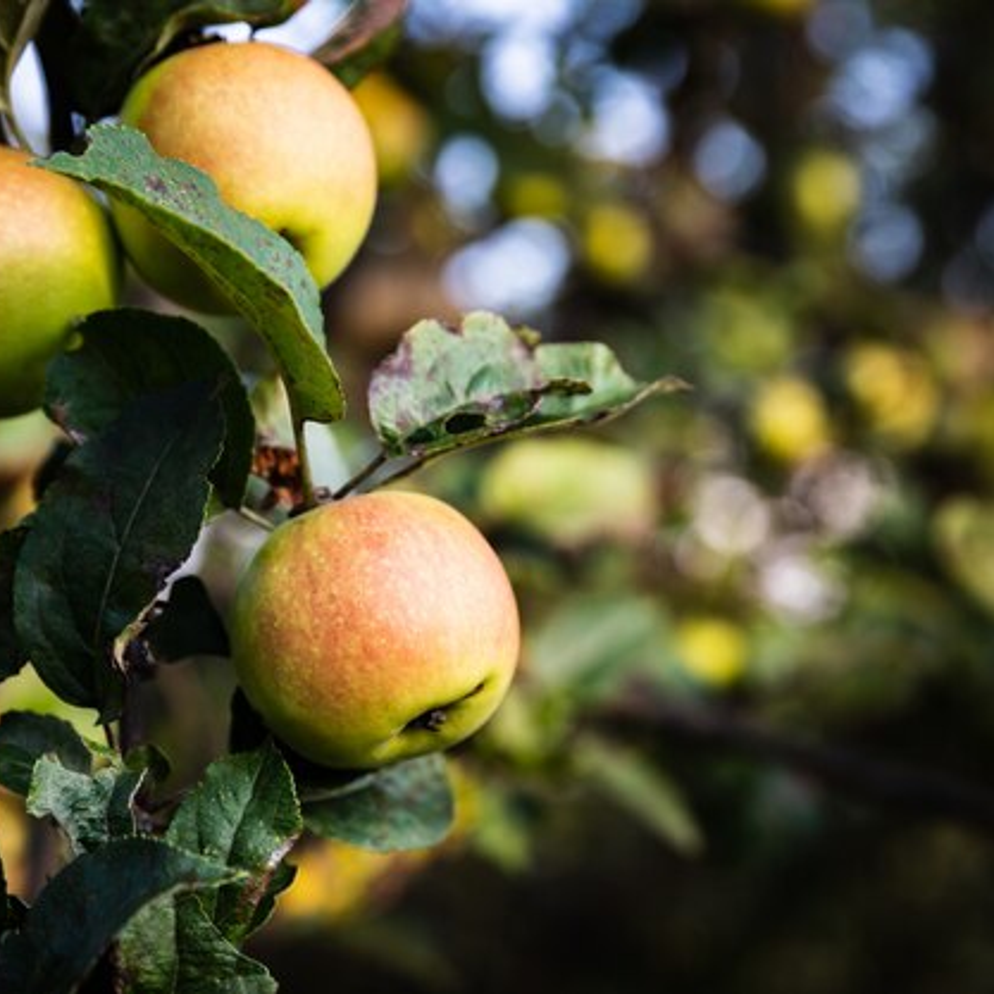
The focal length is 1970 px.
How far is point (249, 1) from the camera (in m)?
0.505
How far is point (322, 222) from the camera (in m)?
0.500
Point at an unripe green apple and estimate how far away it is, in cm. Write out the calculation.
Location: (375, 630)
Endpoints: (239, 680), (508, 582)
Span in the image = √((508 - 239)² + (680 - 582)²) = 286 px
Real span ≈ 6.6 cm
Depth = focal length × real span / span in the image = 1970 × 6.6 / 286 = 45.5 cm
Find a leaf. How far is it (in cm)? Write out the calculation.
Location: (113, 539)
Endpoints: (46, 685), (187, 387)
Span in the image = √((187 - 46)² + (685 - 387)²) = 330 px
Real span ≈ 7.7 cm
Depth = focal length × real span / span in the image = 1970 × 7.7 / 330 = 46.0 cm
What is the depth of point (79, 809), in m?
0.432
